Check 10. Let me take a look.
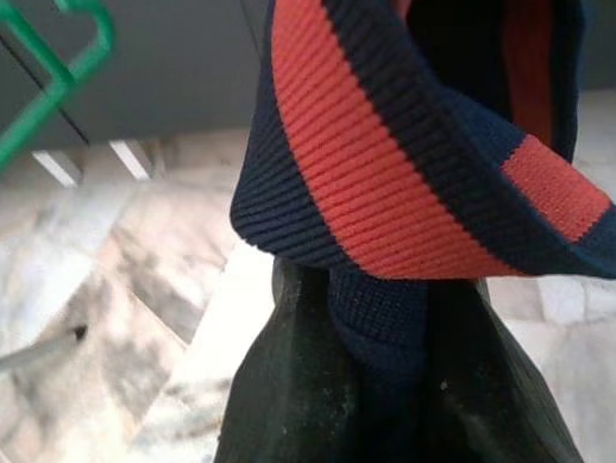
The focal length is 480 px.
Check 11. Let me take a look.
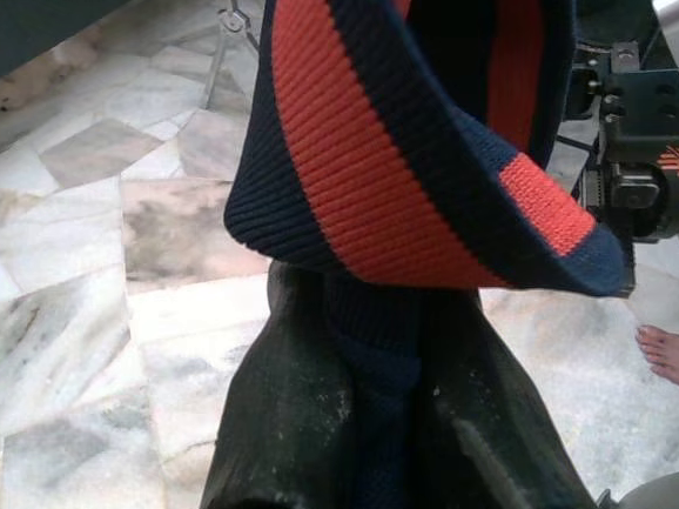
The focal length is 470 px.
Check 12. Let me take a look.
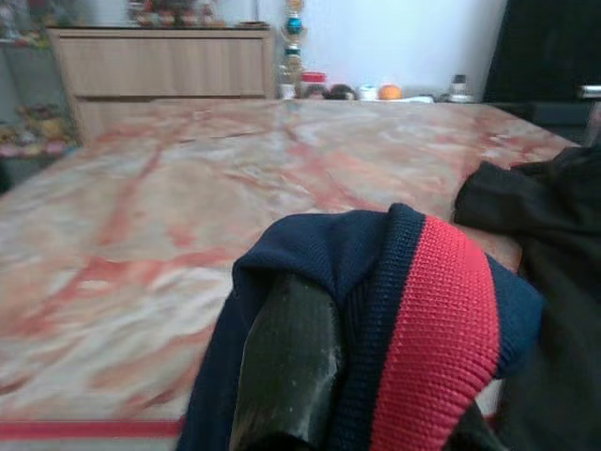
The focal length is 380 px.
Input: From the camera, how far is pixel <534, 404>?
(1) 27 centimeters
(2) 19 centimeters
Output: (2)
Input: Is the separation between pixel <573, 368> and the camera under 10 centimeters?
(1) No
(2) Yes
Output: (1)
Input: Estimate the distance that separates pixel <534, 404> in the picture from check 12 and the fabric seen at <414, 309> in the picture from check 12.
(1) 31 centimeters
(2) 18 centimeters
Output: (2)
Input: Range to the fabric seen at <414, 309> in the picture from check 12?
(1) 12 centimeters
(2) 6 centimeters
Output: (2)
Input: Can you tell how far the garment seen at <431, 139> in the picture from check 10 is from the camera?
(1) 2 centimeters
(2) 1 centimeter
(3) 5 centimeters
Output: (3)
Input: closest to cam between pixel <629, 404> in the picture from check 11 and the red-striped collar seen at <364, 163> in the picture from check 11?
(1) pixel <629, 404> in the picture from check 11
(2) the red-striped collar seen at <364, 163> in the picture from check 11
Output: (2)
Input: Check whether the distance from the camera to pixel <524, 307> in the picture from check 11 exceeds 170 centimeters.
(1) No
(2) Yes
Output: (1)
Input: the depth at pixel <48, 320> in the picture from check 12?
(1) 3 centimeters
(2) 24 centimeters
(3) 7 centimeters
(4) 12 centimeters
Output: (2)
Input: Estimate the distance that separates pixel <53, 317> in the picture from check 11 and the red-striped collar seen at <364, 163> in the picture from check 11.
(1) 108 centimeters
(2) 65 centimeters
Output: (1)
